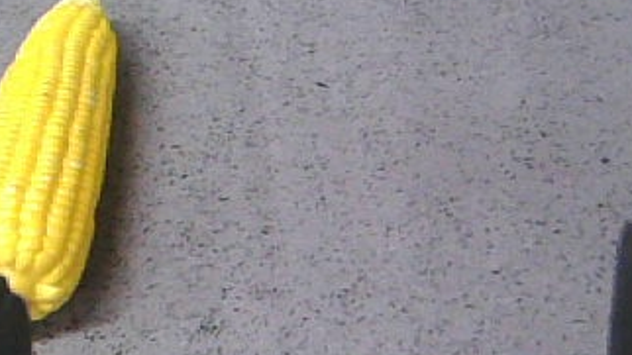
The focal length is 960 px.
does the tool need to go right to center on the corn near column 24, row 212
no
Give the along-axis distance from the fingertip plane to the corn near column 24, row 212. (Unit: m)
0.193 metres or so.
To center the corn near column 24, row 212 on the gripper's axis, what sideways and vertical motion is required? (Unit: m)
It's 0.101 metres to the left and 0.090 metres down.
